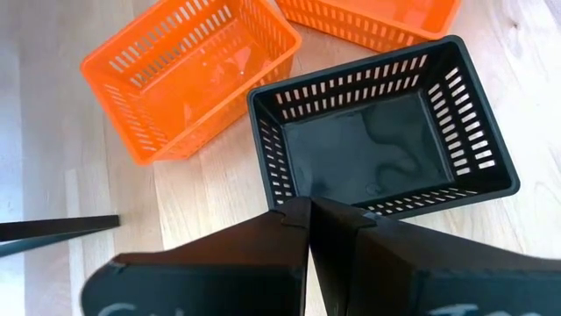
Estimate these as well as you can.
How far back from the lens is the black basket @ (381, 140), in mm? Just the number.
238
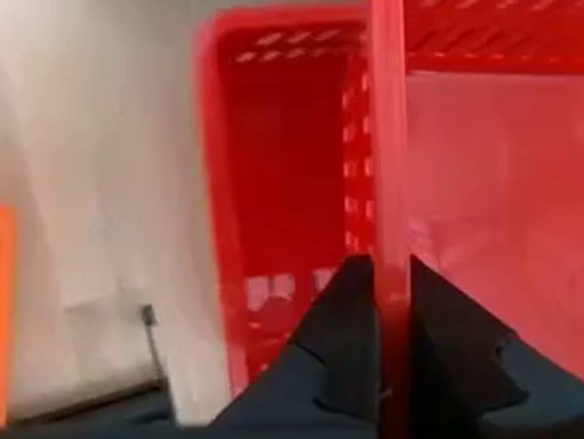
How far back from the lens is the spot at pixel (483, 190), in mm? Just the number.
179
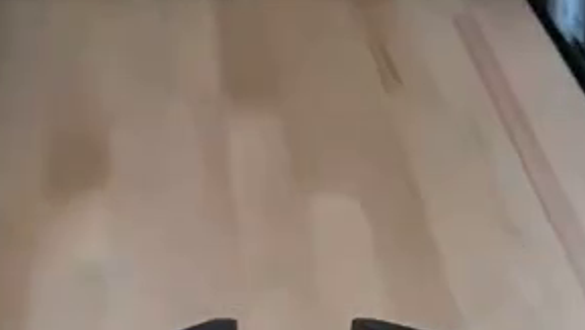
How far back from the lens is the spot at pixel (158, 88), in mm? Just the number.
563
